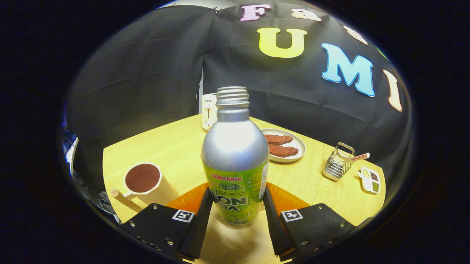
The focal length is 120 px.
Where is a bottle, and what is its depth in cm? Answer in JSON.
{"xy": [235, 161], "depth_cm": 8.4}
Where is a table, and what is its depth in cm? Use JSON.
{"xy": [176, 146], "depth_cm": 41.6}
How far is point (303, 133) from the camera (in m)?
0.603
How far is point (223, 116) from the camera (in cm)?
9.2
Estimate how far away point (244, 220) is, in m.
0.120
